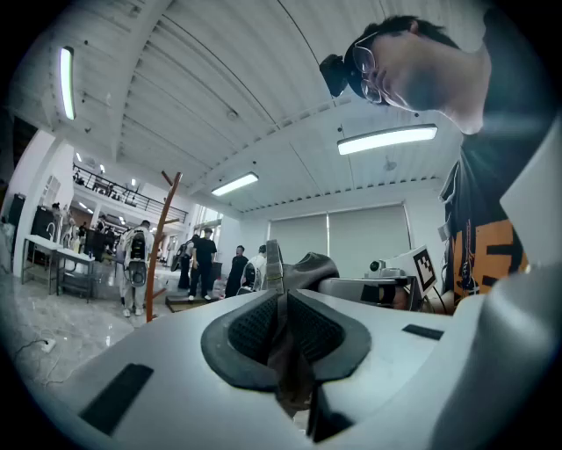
Question: Which lies at the greater depth: the spot at pixel [353, 239] or the spot at pixel [252, 234]?
Answer: The spot at pixel [252, 234].

Question: From the camera, how far is the spot at pixel [311, 227]?
Answer: 11.1 ft.

Question: i need the depth for the spot at pixel [382, 130]
Answer: 3.3 ft.

Question: What's the camera depth reading for the spot at pixel [349, 171]?
Answer: 7.2 ft.

Question: Let me know the depth of the spot at pixel [219, 269].
Answer: 12.6 ft.

Question: Guess how far the spot at pixel [295, 107] is from the lens.
Answer: 4.0 ft.

